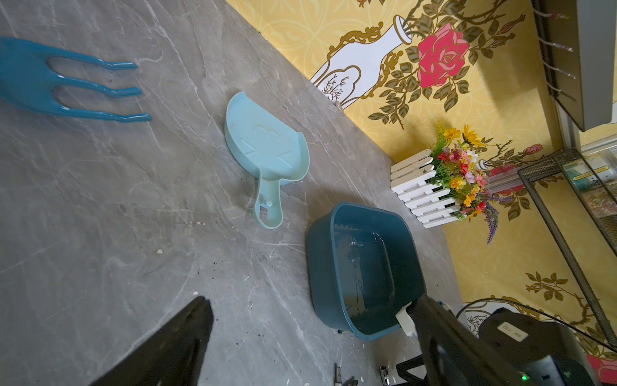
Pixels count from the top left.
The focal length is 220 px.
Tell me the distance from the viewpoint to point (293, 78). 46.6 centimeters
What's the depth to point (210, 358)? 20.0 centimeters
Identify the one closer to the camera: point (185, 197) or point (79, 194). point (79, 194)
